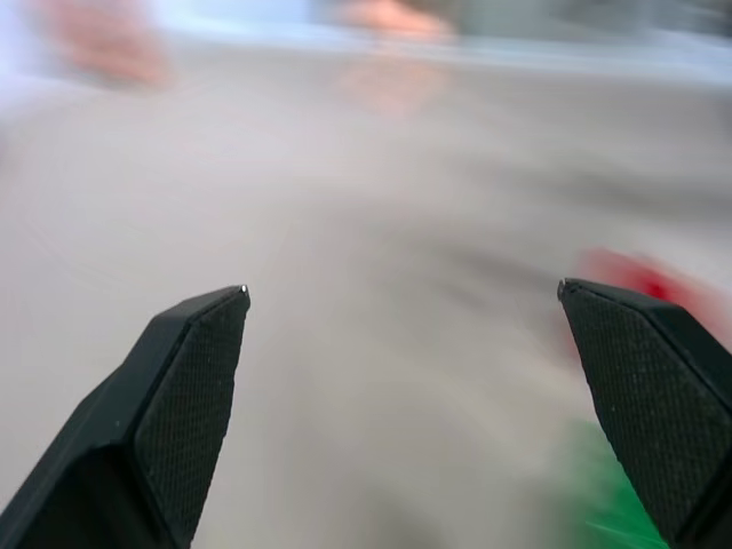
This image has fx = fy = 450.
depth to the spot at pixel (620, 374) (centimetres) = 8.0
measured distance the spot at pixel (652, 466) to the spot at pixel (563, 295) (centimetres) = 4.1
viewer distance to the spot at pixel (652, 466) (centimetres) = 7.0
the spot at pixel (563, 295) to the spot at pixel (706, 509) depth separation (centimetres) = 4.1
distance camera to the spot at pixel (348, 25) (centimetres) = 95.6
